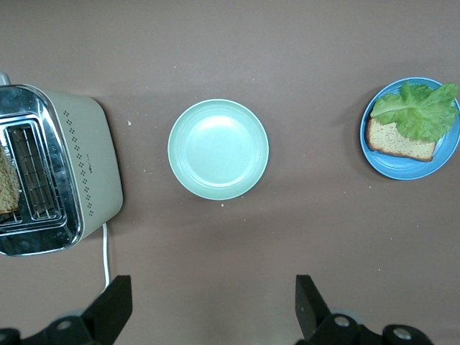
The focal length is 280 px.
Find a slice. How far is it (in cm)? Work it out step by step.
Position in the image: (384, 138)
Opposite edges: (365, 132), (434, 149)
Apparent span = √((434 − 365)² + (149 − 132)²) = 71 px
Real span ≈ 14.1 cm
Depth = focal length × real span ÷ apparent span = 280 × 14.1 ÷ 71 = 55.6 cm
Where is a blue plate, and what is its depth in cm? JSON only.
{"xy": [399, 168], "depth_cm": 56.2}
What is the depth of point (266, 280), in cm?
61.9
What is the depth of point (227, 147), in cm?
56.1
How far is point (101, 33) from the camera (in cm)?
53.0
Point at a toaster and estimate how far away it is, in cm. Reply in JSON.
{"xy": [56, 139], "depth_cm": 38.9}
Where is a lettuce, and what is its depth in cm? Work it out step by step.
Position in the image: (424, 113)
Opposite edges: (414, 84), (414, 138)
Apparent span = 138 − 84 = 54 px
Real span ≈ 10.2 cm
Depth = focal length × real span ÷ apparent span = 280 × 10.2 ÷ 54 = 52.9 cm
